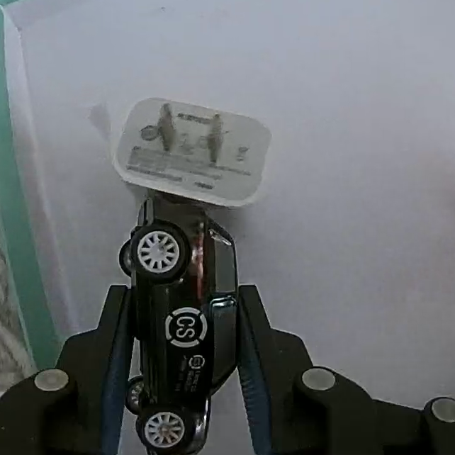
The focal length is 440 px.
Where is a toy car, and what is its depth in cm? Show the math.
Pixel: (178, 258)
Opposite edges: (135, 333), (236, 328)
Size in the image = √((236 − 135)² + (333 − 328)²) = 101 px
Actual size ≈ 2.5 cm
Distance = focal length × actual size / size in the image = 440 × 2.5 / 101 = 10.9 cm
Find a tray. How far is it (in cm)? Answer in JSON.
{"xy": [418, 50], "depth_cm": 16.1}
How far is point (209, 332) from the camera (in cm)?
9.9
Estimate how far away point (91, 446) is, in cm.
6.5
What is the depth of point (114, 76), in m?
0.168
